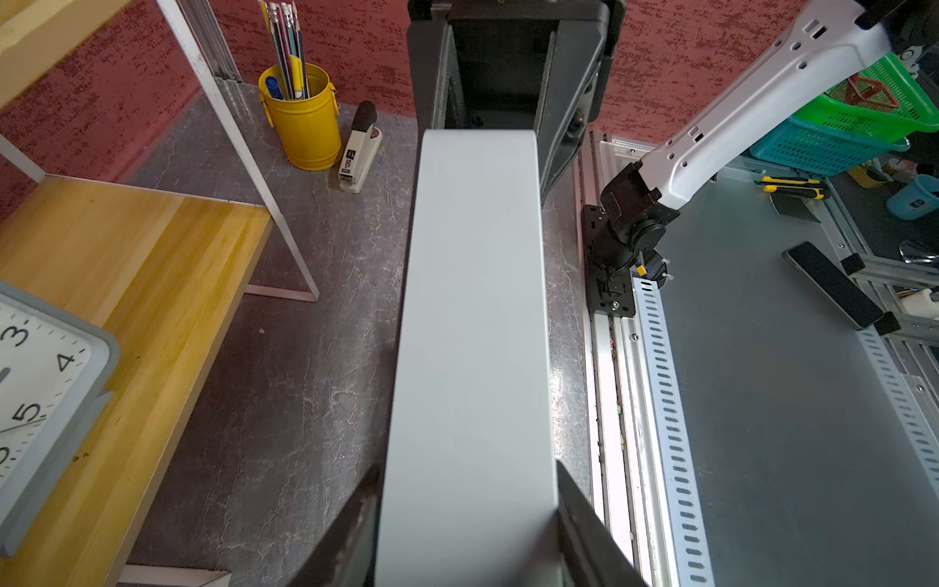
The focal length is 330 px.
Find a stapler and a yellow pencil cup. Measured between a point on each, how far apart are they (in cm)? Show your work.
Stapler: pixel (363, 143), depth ~ 54.3 cm
Yellow pencil cup: pixel (304, 121), depth ~ 48.7 cm
Gap in the image plane ~ 7.0 cm
Depth gap = 54.3 - 48.7 = 5.6 cm
Distance = sqrt(gap in the image plane**2 + depth gap**2) = sqrt(7.0**2 + 5.6**2) = 9.0 cm
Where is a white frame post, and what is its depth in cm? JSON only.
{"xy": [223, 113], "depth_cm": 22.7}
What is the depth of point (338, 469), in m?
0.36
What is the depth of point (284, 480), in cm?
34.8
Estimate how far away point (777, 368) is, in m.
0.49
